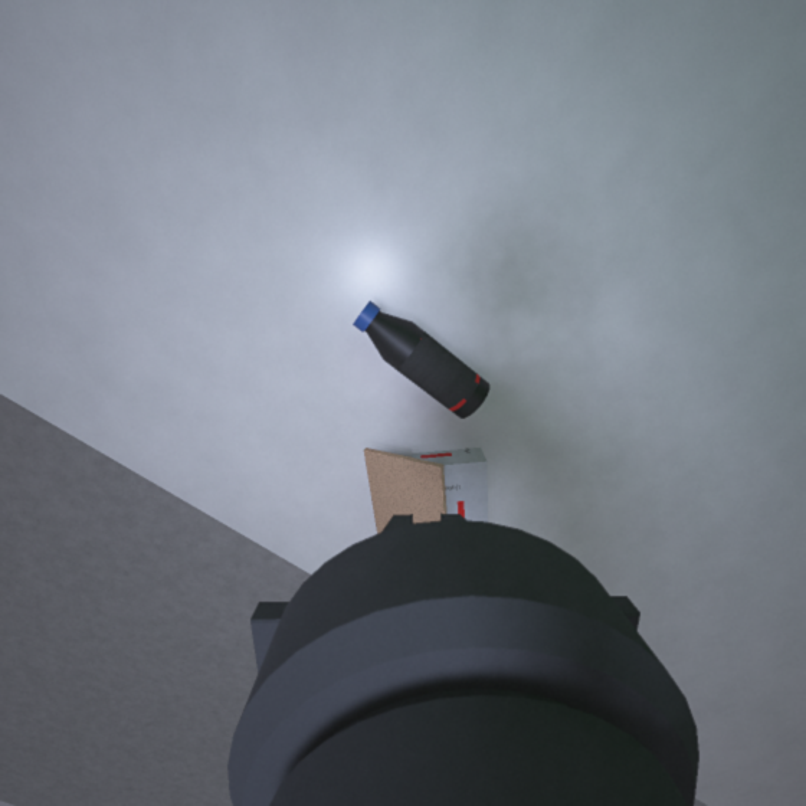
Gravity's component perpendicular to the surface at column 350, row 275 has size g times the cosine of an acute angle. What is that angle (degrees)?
0
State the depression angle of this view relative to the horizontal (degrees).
69
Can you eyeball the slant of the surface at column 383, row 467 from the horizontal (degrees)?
32
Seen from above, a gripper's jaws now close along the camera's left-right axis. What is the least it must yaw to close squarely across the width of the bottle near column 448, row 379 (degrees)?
52
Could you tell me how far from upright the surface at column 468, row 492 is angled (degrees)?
90
